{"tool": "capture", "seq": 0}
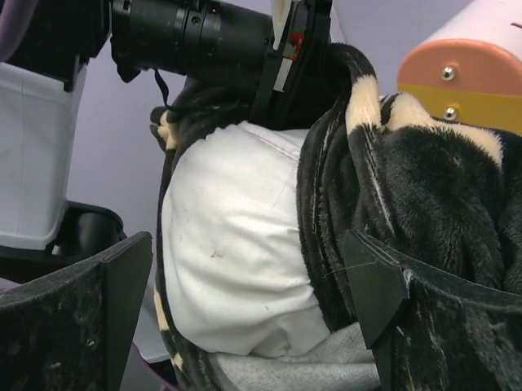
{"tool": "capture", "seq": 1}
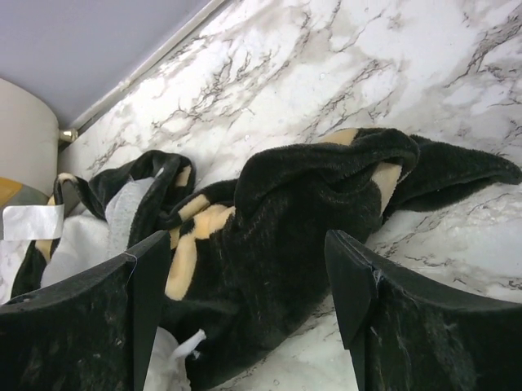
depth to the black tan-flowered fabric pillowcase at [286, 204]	9.1 in
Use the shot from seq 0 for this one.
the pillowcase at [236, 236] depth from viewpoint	7.7 in
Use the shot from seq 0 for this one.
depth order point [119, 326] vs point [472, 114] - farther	point [472, 114]
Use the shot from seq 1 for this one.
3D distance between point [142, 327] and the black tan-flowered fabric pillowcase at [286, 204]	5.5 in
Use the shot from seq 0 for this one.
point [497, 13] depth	18.6 in
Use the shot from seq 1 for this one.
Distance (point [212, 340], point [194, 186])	7.2 in
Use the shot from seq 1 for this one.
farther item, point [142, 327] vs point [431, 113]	point [431, 113]
